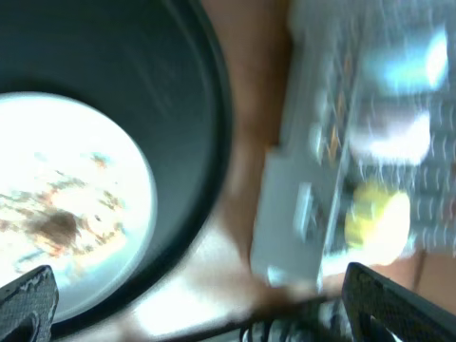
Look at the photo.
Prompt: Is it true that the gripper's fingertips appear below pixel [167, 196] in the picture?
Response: Yes.

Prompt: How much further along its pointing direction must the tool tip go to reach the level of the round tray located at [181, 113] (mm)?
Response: 246 millimeters.

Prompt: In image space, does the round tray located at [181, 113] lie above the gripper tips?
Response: Yes.

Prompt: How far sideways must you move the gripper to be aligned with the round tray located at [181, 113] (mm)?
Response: 21 millimeters left.

